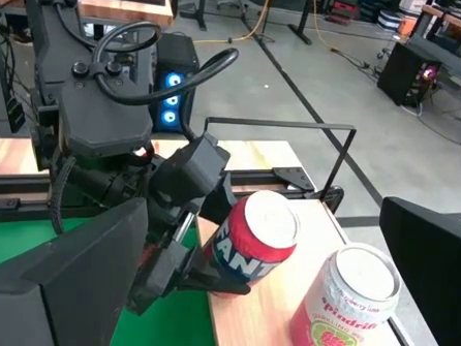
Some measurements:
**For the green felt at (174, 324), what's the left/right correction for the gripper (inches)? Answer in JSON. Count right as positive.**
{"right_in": -3.3}

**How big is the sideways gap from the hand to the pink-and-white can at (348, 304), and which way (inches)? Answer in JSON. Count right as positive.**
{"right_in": 2.9}

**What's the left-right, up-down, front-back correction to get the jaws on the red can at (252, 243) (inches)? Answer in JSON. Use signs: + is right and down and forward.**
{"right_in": -0.1, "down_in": 4.1, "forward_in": 5.3}

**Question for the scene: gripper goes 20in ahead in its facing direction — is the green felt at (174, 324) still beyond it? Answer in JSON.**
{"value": false}

